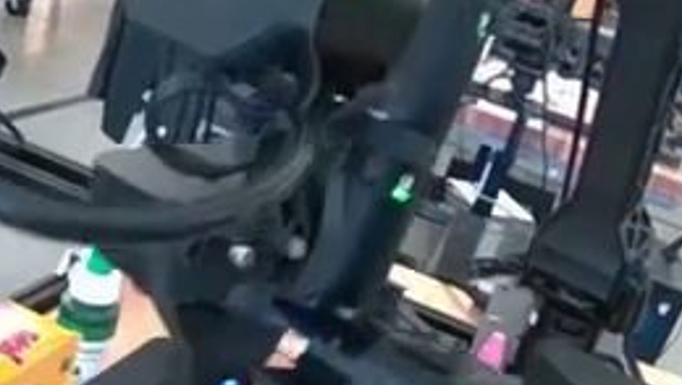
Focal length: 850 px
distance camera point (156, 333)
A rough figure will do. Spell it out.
Six hundred seventeen millimetres.

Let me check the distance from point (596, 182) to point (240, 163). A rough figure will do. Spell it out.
Three hundred ninety-five millimetres.

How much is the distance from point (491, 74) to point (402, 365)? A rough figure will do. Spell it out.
One thousand nine hundred forty-six millimetres.

